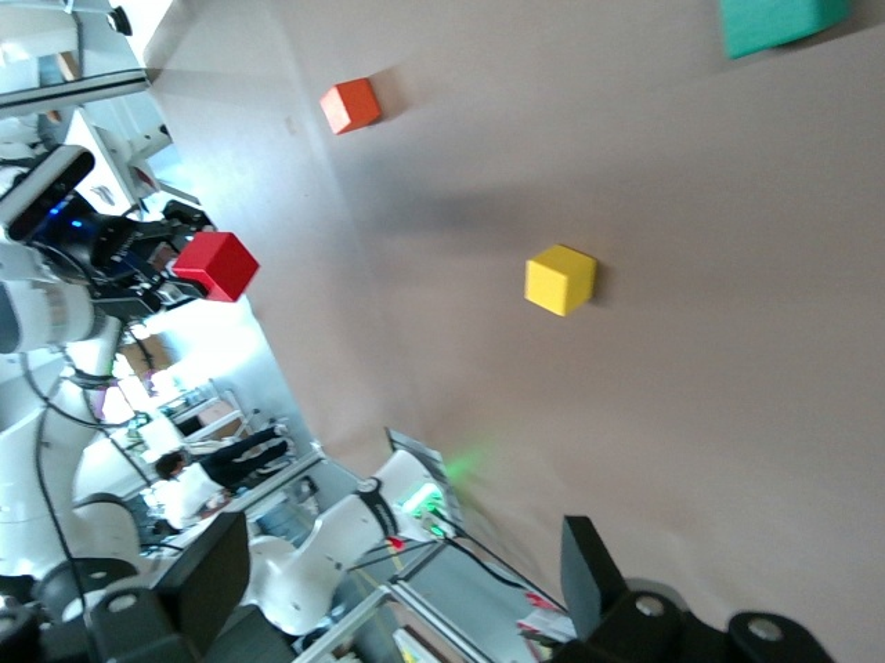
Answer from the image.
**Question:** Is the blue block at (754, 24) inside 20 centimetres of the manipulator's finger tips? Write 1 for yes and 0 for no.
**Answer:** 0

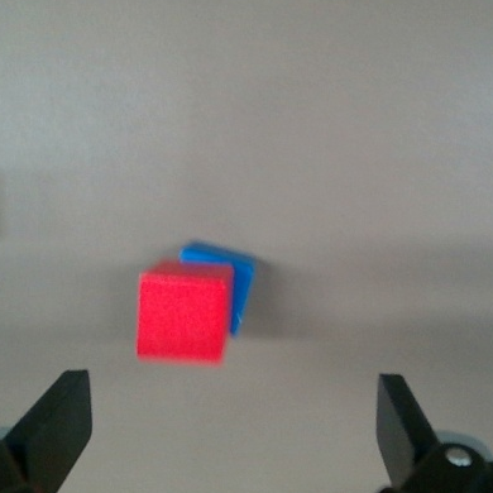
**Question:** Is the blue block at (194, 253) inside 8 centimetres of the manipulator's finger tips? Write 1 for yes and 0 for no.
**Answer:** 0

